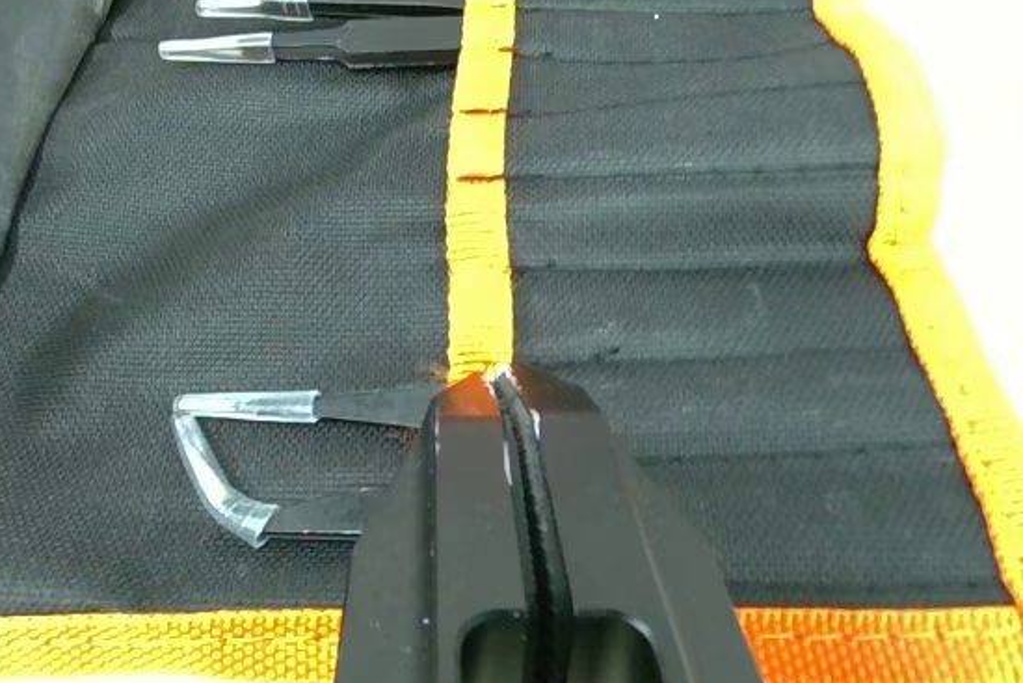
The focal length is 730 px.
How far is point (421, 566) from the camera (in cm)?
6.2
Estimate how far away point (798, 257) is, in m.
0.113
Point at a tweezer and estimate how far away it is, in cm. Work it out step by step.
Pixel: (417, 40)
Opposite edges: (158, 50), (460, 40)
Apparent size = √((460 - 158)² + (50 - 40)²) = 302 px
Physical size ≈ 6.1 cm
Distance from the camera = focal length · physical size / apparent size = 730 · 6.1 / 302 = 14.7 cm
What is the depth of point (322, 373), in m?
0.112
